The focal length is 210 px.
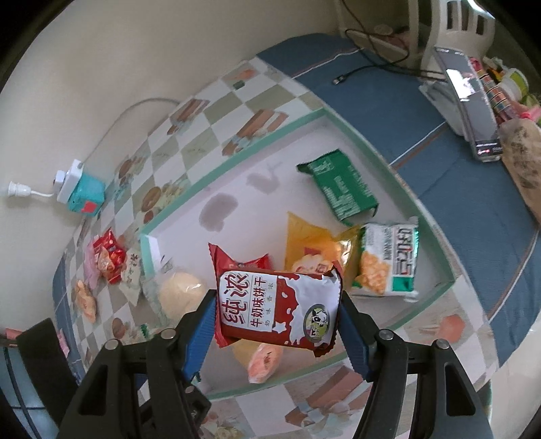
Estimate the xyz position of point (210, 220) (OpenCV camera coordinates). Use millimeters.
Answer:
(-77, -22, 242)

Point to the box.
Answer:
[236, 154]

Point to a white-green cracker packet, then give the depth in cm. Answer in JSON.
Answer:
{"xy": [388, 260], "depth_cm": 14.8}

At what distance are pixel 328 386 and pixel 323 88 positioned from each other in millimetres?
374

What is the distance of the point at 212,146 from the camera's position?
0.900 feet

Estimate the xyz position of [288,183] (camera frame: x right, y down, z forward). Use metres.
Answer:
(0.016, -0.059, 0.221)

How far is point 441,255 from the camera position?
137 millimetres

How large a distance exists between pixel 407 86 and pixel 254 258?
1.105ft

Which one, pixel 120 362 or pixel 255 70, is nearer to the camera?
pixel 120 362

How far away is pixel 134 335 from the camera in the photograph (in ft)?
0.817

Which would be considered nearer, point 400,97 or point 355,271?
point 355,271

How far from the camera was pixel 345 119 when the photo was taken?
0.724 feet

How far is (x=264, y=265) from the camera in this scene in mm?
199

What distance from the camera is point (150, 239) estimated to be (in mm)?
254

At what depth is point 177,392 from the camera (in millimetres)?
44

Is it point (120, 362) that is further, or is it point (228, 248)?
point (228, 248)

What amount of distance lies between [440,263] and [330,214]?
11.8cm

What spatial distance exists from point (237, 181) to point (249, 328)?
185 millimetres

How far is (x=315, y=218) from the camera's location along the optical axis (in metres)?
0.203

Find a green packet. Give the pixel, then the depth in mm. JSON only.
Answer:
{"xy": [341, 186], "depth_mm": 176}

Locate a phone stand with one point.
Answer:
(449, 106)
